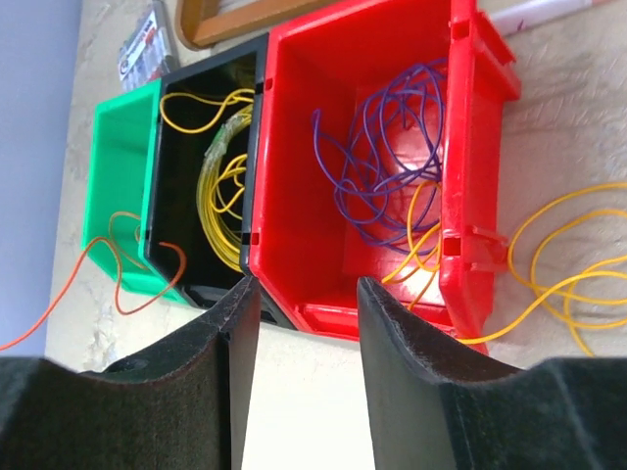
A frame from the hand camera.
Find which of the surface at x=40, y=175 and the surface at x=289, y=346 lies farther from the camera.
the surface at x=40, y=175
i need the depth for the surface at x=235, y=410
9.9 centimetres
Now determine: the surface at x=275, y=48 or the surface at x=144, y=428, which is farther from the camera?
the surface at x=275, y=48
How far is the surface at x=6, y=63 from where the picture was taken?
66.0 centimetres
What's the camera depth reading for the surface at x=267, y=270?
23.9 centimetres
